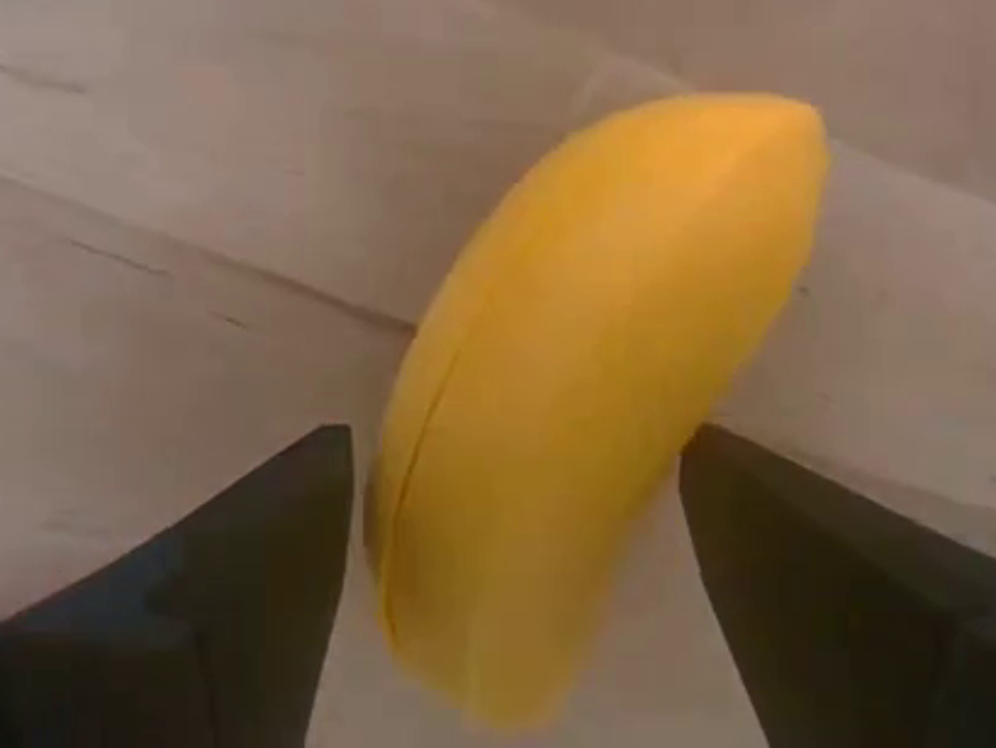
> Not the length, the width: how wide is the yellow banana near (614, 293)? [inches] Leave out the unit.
1.5
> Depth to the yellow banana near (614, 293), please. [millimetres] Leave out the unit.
92
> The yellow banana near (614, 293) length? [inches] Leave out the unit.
3.4
